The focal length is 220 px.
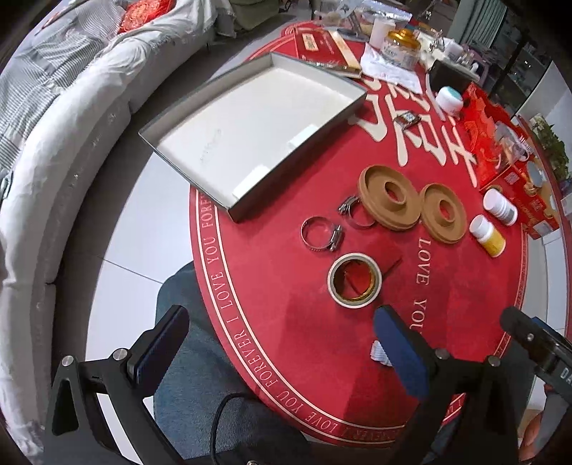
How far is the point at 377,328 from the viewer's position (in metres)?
0.10

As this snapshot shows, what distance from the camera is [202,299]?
219 mm

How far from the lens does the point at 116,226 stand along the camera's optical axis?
27.39 inches

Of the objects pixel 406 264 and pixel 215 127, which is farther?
pixel 215 127

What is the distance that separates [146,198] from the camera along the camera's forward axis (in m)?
0.73

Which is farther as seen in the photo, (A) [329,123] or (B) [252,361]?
(A) [329,123]

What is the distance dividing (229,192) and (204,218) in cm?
4.1

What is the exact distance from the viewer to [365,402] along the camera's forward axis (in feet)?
0.58

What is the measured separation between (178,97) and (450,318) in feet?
4.45

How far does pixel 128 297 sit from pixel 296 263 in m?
0.70

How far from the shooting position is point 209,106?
288mm

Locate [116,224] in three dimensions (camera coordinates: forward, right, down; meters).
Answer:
(0.697, -0.659, -0.079)

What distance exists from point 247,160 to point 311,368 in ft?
0.80

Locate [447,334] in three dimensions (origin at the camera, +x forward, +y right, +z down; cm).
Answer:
(19.3, 20.2, 10.9)

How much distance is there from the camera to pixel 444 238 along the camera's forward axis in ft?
0.70

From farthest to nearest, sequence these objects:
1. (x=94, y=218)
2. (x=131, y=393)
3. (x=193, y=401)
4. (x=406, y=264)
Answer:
(x=94, y=218) > (x=406, y=264) > (x=193, y=401) > (x=131, y=393)

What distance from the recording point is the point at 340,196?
241 mm
